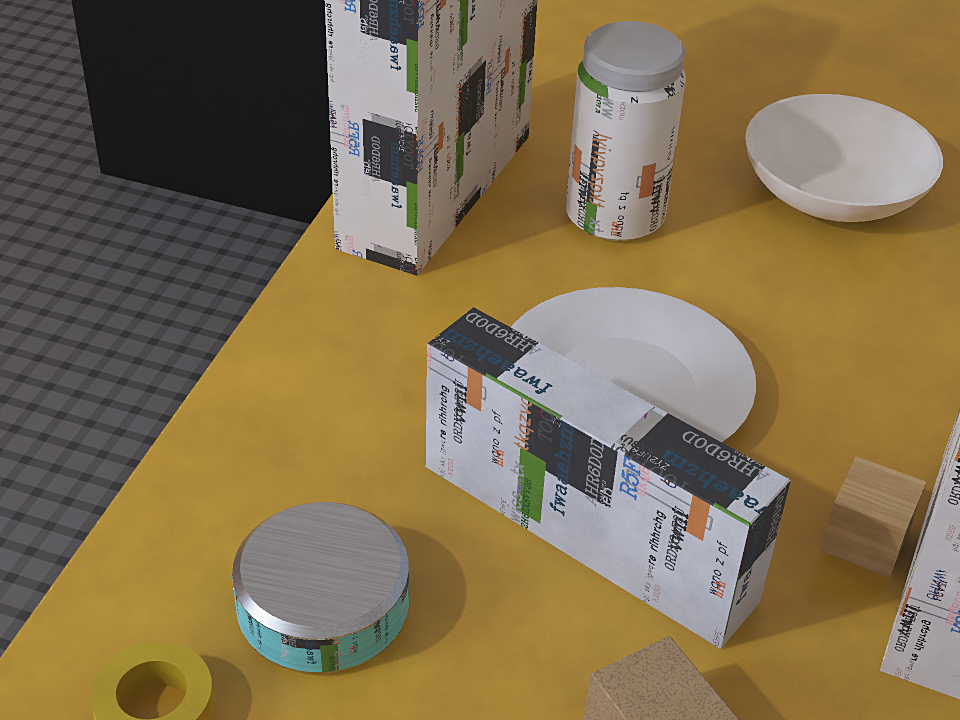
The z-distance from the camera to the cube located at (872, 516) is 30 inches.
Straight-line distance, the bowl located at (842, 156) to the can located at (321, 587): 21 inches.
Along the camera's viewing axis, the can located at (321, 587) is 28 inches out.
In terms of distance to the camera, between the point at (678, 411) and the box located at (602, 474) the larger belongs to the point at (678, 411).
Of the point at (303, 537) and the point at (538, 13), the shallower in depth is the point at (303, 537).
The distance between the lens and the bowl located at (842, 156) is 41 inches.
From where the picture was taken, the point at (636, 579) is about 29 inches away.
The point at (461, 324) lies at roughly 30 inches from the camera.
